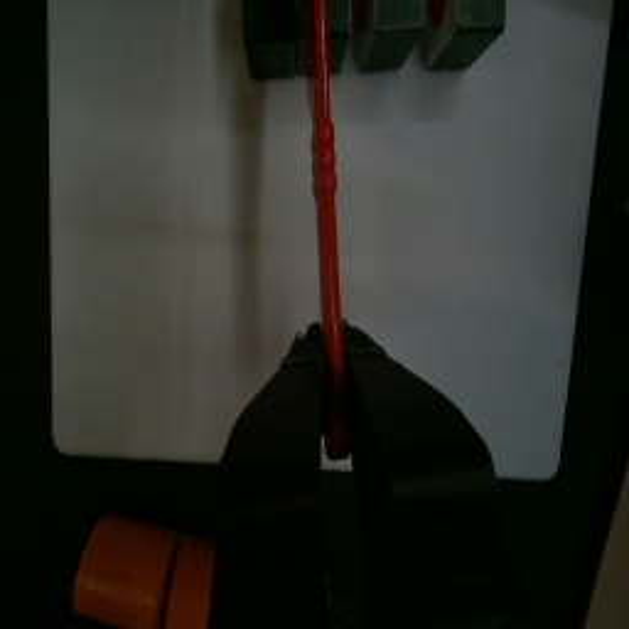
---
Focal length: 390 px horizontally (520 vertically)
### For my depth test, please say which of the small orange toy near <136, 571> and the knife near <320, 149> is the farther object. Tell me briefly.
It's the small orange toy.

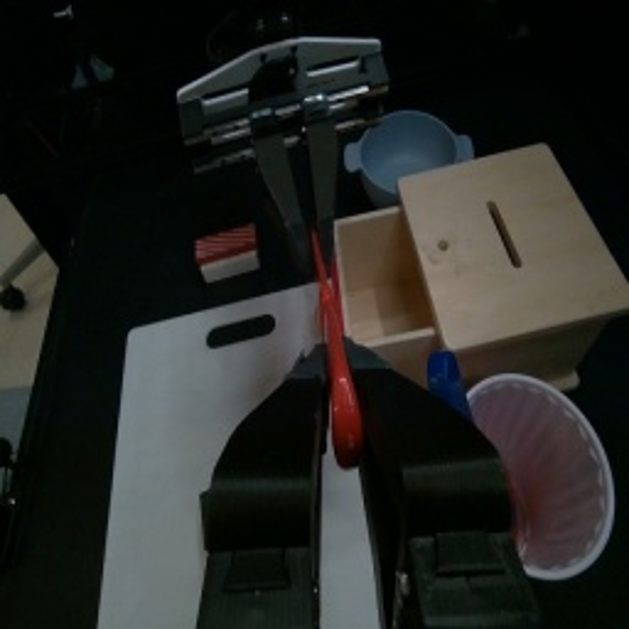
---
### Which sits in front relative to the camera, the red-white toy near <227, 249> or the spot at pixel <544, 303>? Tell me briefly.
The spot at pixel <544, 303> is closest.

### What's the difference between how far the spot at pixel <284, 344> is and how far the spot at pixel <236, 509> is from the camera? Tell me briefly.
About 14.5 inches further away.

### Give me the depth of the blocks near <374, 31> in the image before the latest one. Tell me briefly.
Estimated at 6.1 inches.

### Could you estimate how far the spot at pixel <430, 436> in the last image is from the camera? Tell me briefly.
Depth: 3.1 inches.

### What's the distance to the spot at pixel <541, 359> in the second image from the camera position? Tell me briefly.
About 13.4 inches.

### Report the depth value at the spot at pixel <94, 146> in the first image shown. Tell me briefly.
It's about 7.2 inches away.

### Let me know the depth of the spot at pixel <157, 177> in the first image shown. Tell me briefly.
It's 7.3 inches away.

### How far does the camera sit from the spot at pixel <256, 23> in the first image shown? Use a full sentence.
The camera is 6.1 inches from the spot at pixel <256, 23> in the first image shown.

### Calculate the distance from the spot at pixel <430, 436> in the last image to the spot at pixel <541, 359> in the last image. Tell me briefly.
I'd say 12.4 inches.

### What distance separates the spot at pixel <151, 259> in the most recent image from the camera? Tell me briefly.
The depth is 20.5 inches.

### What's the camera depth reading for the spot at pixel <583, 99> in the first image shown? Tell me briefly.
It's 7.8 inches away.

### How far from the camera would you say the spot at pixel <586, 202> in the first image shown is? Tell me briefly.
8.1 inches or so.

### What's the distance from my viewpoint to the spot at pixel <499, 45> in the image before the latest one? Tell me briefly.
About 7.6 inches from the camera.

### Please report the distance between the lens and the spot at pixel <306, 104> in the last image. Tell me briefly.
Its depth is about 9.7 inches.

